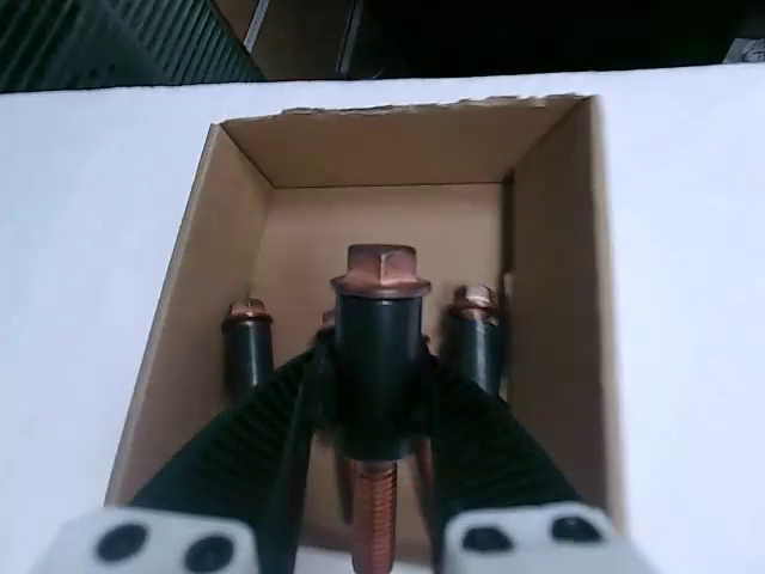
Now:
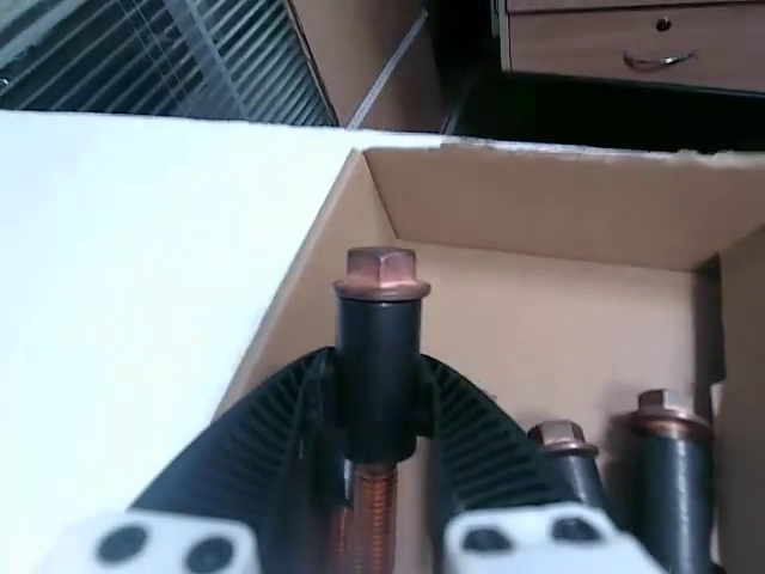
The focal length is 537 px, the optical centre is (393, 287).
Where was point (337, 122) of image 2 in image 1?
[234, 35]
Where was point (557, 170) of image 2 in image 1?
[378, 122]
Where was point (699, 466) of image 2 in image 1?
[491, 335]
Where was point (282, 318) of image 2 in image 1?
[178, 284]
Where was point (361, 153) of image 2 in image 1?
[219, 126]
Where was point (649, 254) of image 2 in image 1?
[468, 174]
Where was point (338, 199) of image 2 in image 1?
[206, 173]
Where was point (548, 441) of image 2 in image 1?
hidden
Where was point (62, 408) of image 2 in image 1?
[26, 380]
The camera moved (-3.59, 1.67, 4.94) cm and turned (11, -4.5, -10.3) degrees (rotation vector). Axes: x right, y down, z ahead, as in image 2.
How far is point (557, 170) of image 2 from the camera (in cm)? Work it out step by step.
Match in image 1: (378, 122)
Lens distortion: small
With the camera's turn undone = (378, 122) rotated by (-11, 4.5, 10.3) degrees = (440, 233)
Shift in x = 440 - 557 = -117 px
Pixels from centre = 440 - 393 = 47 px
Depth = (focal length · move right - pixels from centre · move ahead) / shift = (537 · (-3.59) - 47 · 4.94) / (-117) = (-1927.83 - 232.18) / (-117) = -2160.01 / (-117) = 18.5 cm
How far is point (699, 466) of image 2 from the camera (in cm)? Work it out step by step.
Match in image 1: (491, 335)
Lens distortion: small
With the camera's turn undone = (491, 335) rotated by (-11, 4.5, 10.3) degrees = (520, 465)
Shift in x = 520 - 699 = -179 px
Pixels from centre = 520 - 393 = 127 px
Depth = (focal length · move right - pixels from centre · move ahead) / shift = (537 · (-3.59) - 127 · 4.94) / (-179) = (-1927.83 - 627.38) / (-179) = -2555.21 / (-179) = 14.3 cm
